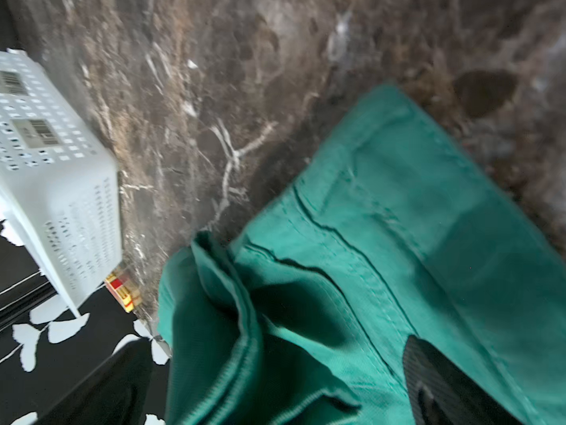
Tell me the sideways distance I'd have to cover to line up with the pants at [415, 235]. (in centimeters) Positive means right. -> 5.4
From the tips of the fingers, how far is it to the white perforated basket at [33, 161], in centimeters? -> 28.6
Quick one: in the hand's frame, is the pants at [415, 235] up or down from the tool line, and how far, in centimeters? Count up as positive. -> 2.6
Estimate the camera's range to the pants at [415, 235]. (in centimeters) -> 10.5
